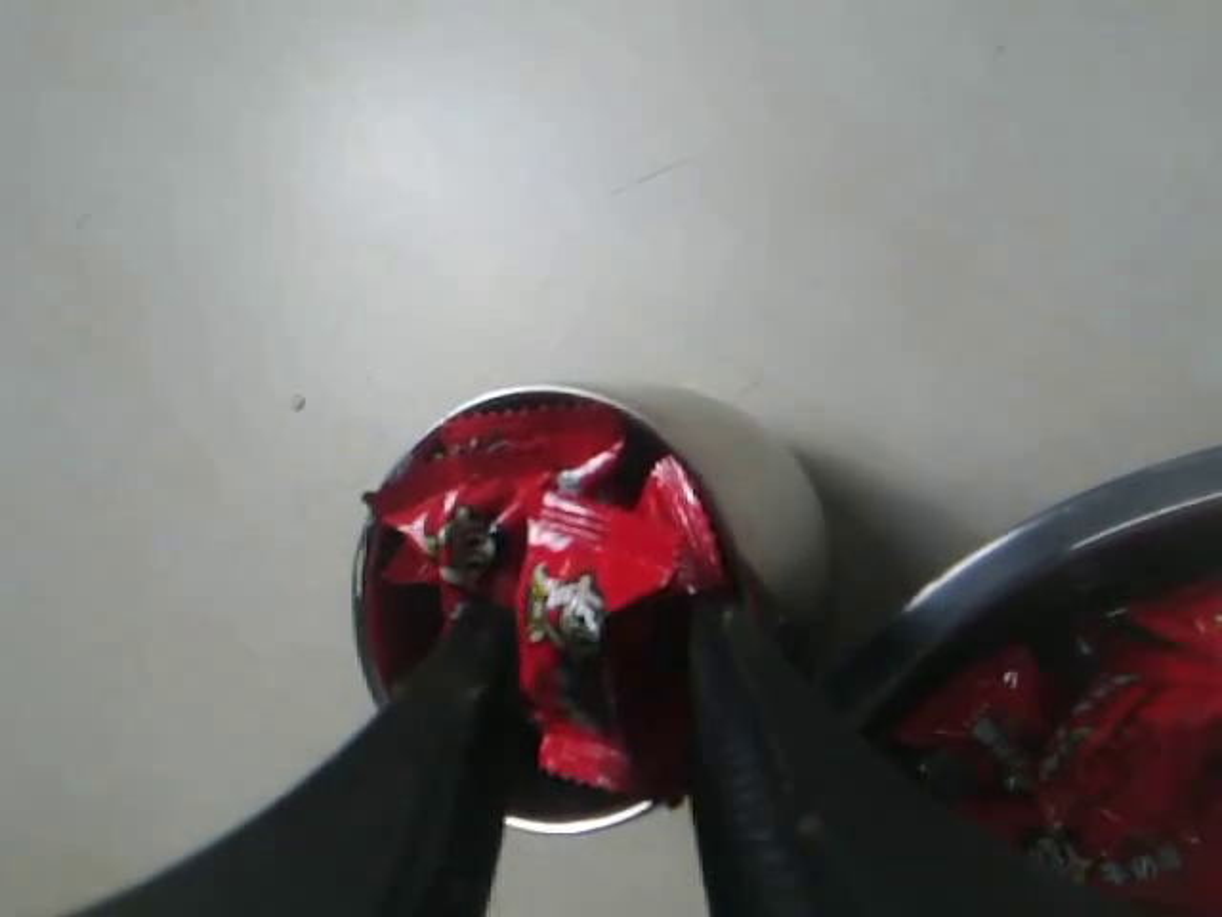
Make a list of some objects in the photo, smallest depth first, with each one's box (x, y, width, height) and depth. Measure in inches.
- metal bowl: [823, 447, 399, 289]; 5.8 in
- metal bowl: [353, 386, 474, 449]; 5.9 in

